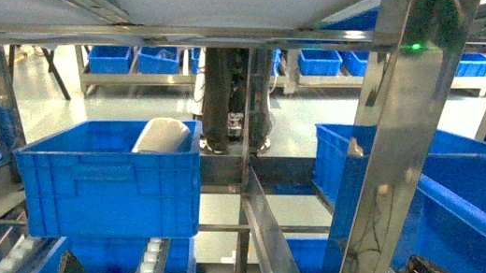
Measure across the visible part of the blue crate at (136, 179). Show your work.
Actual span ≈ 31.0 cm
Endpoints: (22, 179), (199, 179)
Span in pixels = 199 − 22 = 177 px
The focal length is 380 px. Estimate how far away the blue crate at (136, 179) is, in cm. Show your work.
Distance from the camera = focal length × actual span / span in pixels = 380 × 31.0 / 177 = 66.6 cm
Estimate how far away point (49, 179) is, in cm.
65.2
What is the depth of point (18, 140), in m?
1.033
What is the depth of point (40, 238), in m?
0.714
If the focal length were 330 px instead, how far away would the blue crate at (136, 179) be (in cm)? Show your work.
Distance from the camera = focal length × actual span / span in pixels = 330 × 31.0 / 177 = 57.8 cm
